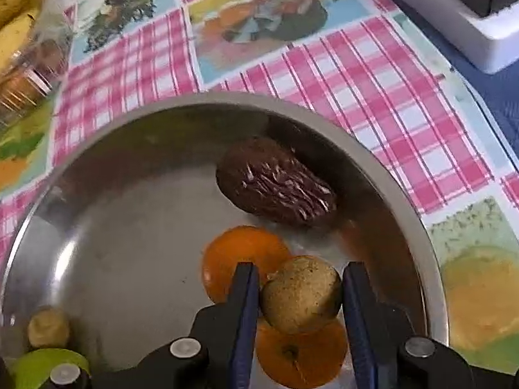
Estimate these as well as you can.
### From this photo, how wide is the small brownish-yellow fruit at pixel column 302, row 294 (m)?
I'd put it at 0.022 m.

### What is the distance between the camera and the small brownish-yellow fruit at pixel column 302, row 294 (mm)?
The camera is 107 mm from the small brownish-yellow fruit at pixel column 302, row 294.

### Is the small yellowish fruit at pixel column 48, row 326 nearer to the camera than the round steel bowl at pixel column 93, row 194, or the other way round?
Closer: the small yellowish fruit

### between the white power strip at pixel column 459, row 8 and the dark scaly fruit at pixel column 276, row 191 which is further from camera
Farther: the white power strip

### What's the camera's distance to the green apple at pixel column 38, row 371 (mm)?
Maybe 146 mm.

